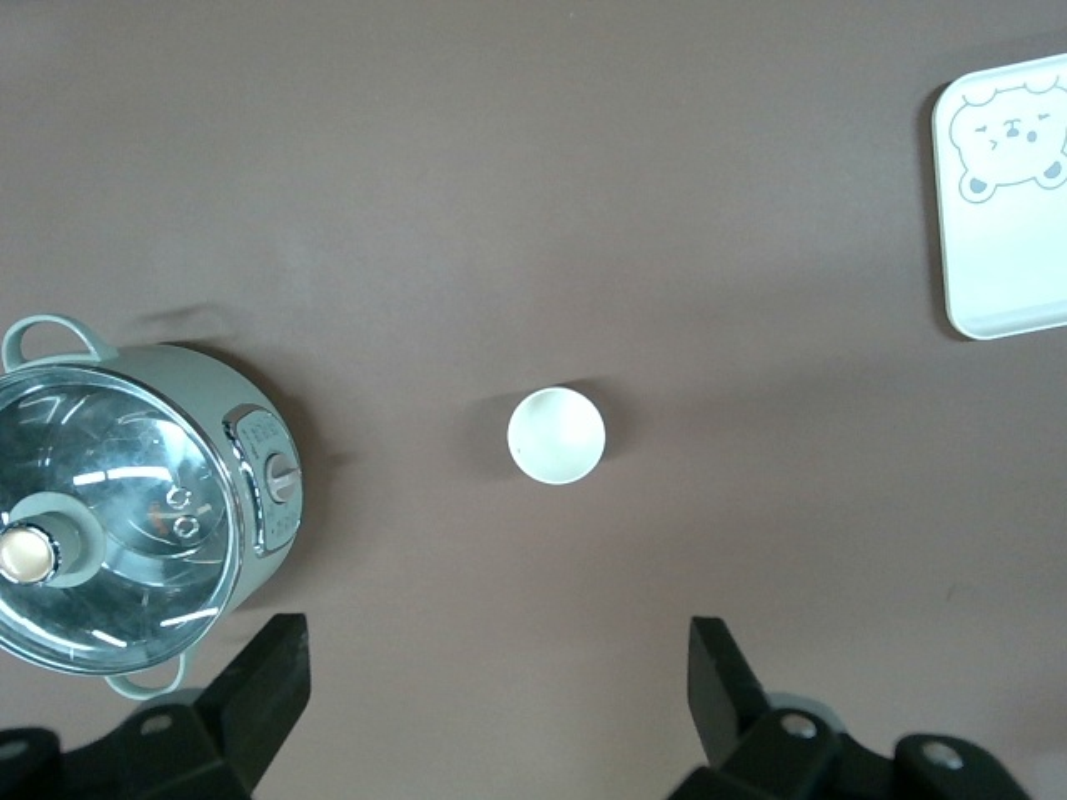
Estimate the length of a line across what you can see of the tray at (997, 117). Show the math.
Real size ~ 22.0 cm
Edges: (999, 69), (999, 335)
Size in pixels = 335 - 69 = 266 px
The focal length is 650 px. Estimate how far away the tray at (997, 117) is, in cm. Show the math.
Distance = focal length * real size / size in pixels = 650 * 22.0 / 266 = 53.8 cm
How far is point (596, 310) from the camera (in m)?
0.574
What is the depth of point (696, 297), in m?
0.570
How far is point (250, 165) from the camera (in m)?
0.558
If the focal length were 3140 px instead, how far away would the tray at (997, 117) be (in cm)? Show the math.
Distance = focal length * real size / size in pixels = 3140 * 22.0 / 266 = 259.7 cm
